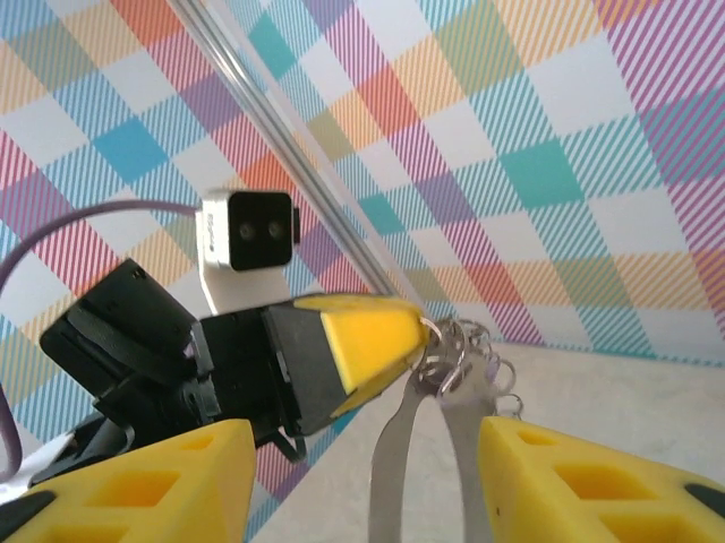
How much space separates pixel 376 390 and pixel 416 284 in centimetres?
75.7

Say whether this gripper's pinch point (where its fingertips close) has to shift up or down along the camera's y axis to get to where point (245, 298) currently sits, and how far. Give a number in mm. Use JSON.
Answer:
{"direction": "up", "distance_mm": 22}

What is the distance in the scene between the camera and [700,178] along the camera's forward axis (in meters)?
0.444

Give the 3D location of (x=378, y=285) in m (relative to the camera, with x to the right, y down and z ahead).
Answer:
(0.049, 0.028, 1.000)

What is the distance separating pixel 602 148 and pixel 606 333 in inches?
11.92

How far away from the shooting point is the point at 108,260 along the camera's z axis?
73.2 cm

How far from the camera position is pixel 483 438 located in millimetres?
88

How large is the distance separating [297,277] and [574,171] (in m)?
0.558

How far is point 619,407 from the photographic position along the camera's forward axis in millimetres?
581

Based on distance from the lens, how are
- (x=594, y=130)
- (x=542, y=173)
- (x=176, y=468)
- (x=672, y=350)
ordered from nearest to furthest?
(x=176, y=468) < (x=594, y=130) < (x=542, y=173) < (x=672, y=350)

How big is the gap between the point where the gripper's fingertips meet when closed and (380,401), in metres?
0.833

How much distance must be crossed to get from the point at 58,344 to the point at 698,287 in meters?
0.631

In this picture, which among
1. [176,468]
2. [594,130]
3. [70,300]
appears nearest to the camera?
[176,468]

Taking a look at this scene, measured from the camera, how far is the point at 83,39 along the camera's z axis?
72.3cm

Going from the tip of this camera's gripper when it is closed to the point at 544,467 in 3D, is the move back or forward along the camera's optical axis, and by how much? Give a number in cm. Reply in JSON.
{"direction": "back", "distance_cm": 2.5}

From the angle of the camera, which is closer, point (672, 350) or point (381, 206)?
point (672, 350)

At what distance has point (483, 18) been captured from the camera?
1.602 ft

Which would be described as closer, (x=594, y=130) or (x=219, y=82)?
(x=594, y=130)

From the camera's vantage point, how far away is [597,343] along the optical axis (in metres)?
0.689

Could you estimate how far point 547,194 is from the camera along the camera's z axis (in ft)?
1.893

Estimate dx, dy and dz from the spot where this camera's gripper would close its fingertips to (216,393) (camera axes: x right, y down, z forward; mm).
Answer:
(-63, 18, 102)

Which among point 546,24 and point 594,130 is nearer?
point 546,24

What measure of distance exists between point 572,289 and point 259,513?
69.9 centimetres

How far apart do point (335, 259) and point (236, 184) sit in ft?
0.846

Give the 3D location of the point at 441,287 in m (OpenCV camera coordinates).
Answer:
(0.167, 0.030, 0.885)

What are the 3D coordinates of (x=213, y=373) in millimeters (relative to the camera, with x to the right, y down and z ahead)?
(-63, 45, 196)

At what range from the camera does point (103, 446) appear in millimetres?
276
